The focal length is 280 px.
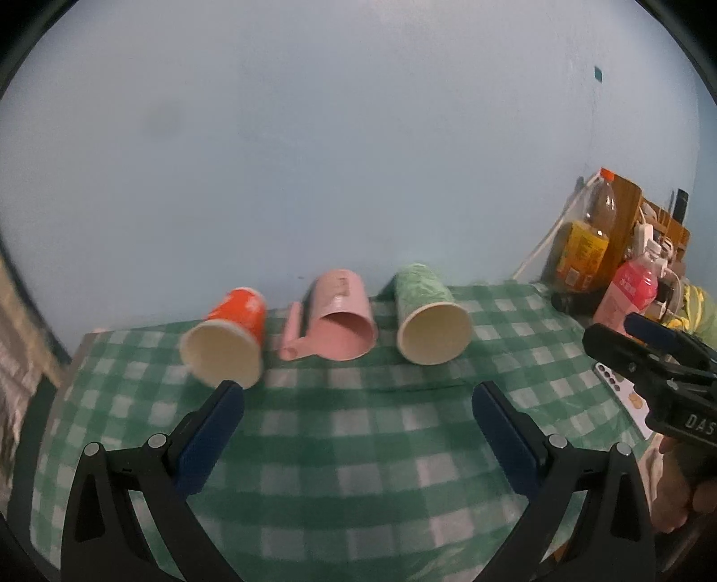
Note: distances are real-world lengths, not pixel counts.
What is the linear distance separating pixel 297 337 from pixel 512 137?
16.18 inches

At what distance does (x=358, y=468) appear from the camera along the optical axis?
0.22 m

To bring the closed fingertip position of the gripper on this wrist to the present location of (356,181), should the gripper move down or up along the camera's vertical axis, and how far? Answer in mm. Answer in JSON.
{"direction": "up", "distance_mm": 180}

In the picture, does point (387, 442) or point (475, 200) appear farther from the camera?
point (475, 200)

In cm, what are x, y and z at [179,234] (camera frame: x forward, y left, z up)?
(29.4, 22.8, 8.7)

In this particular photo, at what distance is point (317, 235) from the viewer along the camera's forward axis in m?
0.34

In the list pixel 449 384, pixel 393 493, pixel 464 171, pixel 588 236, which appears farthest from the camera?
pixel 588 236

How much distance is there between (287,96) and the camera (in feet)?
0.75

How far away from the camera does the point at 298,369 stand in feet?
1.02

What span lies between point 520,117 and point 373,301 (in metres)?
0.37

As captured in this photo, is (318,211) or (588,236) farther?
(588,236)

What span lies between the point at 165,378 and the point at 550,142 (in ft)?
2.17

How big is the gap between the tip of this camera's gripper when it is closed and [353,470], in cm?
14.9

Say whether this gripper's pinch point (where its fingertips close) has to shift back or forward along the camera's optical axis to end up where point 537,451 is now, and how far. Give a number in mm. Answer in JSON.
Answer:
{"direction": "back", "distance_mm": 74}

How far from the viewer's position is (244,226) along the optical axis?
312 mm

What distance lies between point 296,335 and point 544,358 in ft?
1.14

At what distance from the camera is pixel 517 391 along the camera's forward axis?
0.931ft

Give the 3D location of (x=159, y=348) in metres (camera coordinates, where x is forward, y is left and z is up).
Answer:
(0.315, 0.281, -0.067)

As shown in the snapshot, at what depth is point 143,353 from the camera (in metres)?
0.30

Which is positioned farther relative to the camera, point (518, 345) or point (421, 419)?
point (518, 345)

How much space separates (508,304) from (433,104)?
0.34 meters

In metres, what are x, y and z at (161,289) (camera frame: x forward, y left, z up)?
(0.330, 0.287, 0.018)

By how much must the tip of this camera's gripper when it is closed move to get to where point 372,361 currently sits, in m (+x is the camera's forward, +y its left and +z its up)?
(0.195, -0.018, -0.037)

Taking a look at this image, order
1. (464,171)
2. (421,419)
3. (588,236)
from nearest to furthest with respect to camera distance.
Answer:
(421,419) < (464,171) < (588,236)

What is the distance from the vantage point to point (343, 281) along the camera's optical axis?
0.34 m

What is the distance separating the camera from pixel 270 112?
0.24 m

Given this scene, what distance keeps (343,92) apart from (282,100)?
0.221 ft
